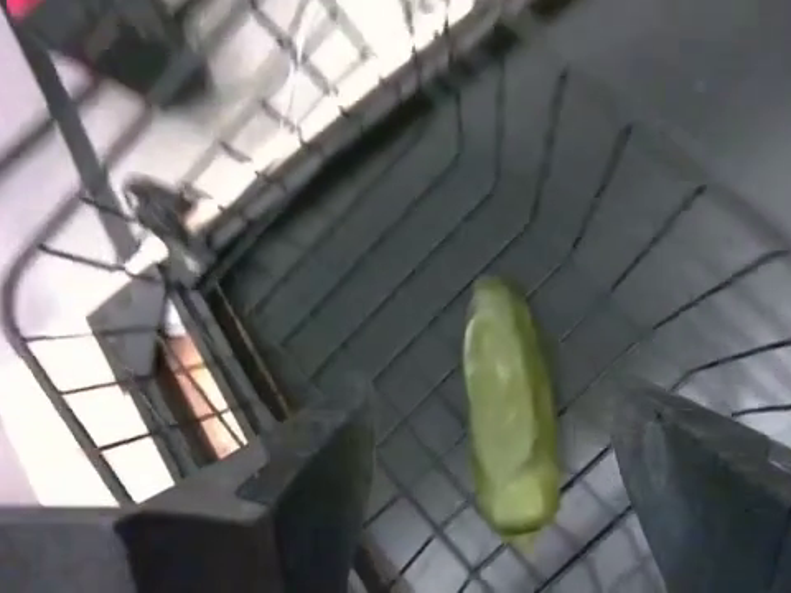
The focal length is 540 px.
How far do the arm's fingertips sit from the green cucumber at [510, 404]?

approx 14.5 cm

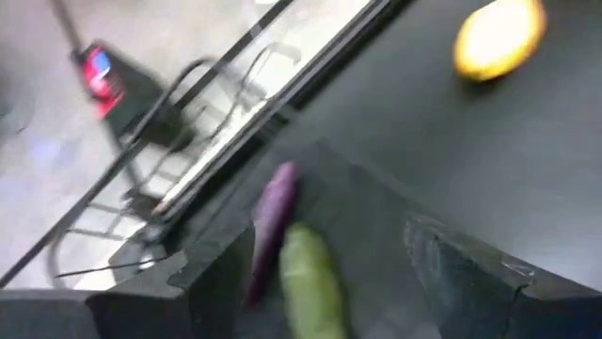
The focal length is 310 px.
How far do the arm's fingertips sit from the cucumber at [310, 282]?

approx 16.5 cm

